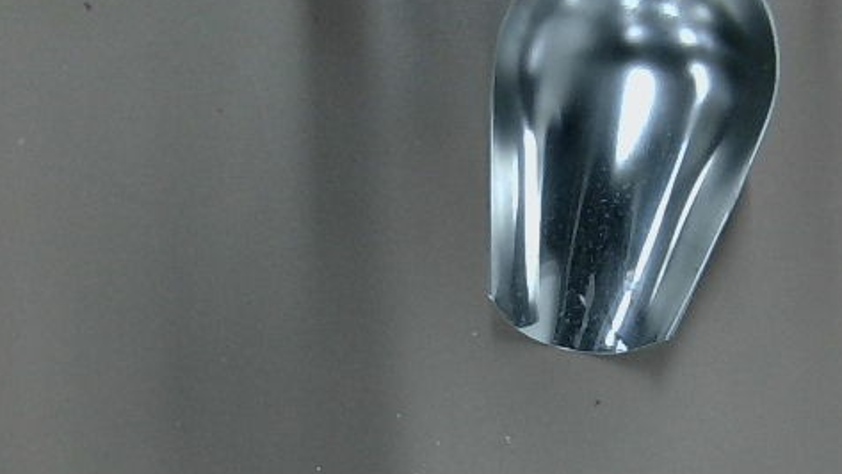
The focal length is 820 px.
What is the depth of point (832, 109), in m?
0.319
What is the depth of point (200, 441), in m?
0.322
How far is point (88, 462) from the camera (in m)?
0.322
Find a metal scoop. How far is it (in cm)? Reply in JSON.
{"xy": [636, 72], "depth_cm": 29.7}
